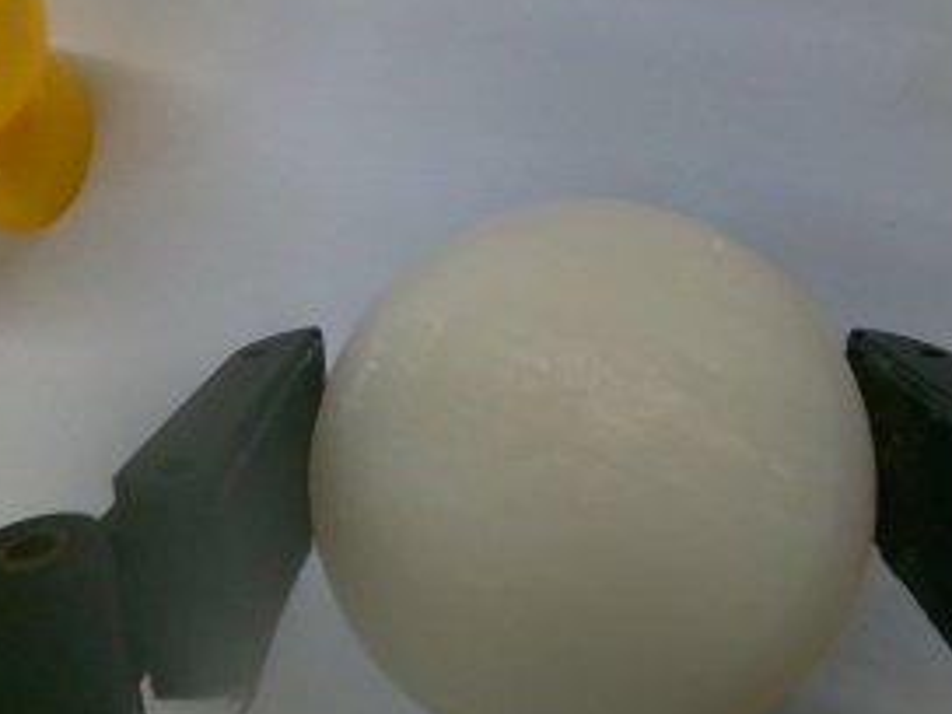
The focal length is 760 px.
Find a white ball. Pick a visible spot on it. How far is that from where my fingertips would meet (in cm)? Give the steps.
Where the fingertips would meet: pixel (577, 372), depth ≈ 11.2 cm
White ball: pixel (593, 453), depth ≈ 7.7 cm
Ahead = object depth − fingertip depth = 7.7 − 11.2 = -3.5 cm
Right of the fingertips ≈ -0.1 cm
Down from the fingertips ≈ 0.6 cm
Total distance = √(ahead² + right² + down²) = √((-3.5)² + (-0.1)² + 0.6²) = 3.6 cm
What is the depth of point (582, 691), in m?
0.076
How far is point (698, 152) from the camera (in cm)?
16.6
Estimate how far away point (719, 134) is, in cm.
16.7
